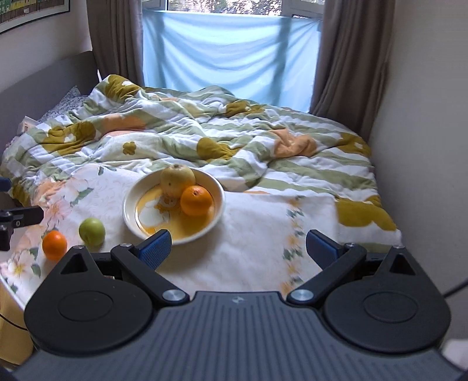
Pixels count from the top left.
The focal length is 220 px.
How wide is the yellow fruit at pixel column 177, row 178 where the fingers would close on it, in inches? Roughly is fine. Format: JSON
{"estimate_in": 3}
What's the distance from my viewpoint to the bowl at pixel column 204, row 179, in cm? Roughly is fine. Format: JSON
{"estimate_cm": 45}
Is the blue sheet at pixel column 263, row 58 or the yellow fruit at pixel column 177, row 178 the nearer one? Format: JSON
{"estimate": "yellow fruit"}
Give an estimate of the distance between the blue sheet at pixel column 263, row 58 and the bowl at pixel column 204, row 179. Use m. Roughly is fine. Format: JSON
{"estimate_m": 1.21}
